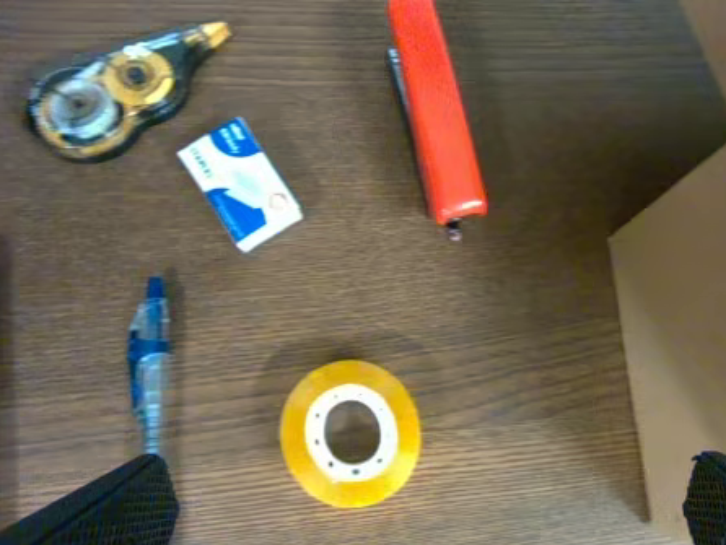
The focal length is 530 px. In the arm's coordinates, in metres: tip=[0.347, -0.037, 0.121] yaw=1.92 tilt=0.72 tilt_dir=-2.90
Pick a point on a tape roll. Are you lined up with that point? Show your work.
Tape roll: pixel (347, 485)
Going straight down, the gripper lands at: (406, 456)
Error right in the picture ≈ -0.022 m
Error up in the picture ≈ -0.010 m
Picture right, in the arm's axes = (cos(yaw), sin(yaw)) = (cos(1.92), sin(1.92)) = (-0.342, 0.940)
Picture up, in the arm's axes = (-sin(yaw), cos(yaw)) = (-0.940, -0.342)
Move = error right * picture right + error up * picture up = -0.022 * (-0.342, 0.940) + (-0.010) * (-0.940, -0.342) = (0.017, -0.017) m
Target = tip + move = (0.347, -0.037) + (0.017, -0.017) = (0.364, -0.054) m
Length of the move = sqrt(0.017^2 + (-0.017)^2) = 0.024 m
Lined up (within 0.02 m)? 0.024 >= 0.02, so no
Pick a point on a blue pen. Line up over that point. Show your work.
Blue pen: pixel (148, 331)
Going straight down, the gripper lands at: (406, 456)
Error right in the picture ≈ -0.106 m
Error up in the picture ≈ 0.048 m
Picture right, in the arm's axes = (cos(yaw), sin(yaw)) = (cos(1.92), sin(1.92)) = (-0.342, 0.940)
Picture up, in the arm's axes = (-sin(yaw), cos(yaw)) = (-0.940, -0.342)
Move = error right * picture right + error up * picture up = -0.106 * (-0.342, 0.940) + 0.048 * (-0.940, -0.342) = (-0.009, -0.116) m
Target = tip + move = (0.347, -0.037) + (-0.009, -0.116) = (0.338, -0.153) m
Length of the move = sqrt((-0.009)^2 + (-0.116)^2) = 0.116 m
Lined up before the move (within 0.02 m)? 0.116 >= 0.02, so no
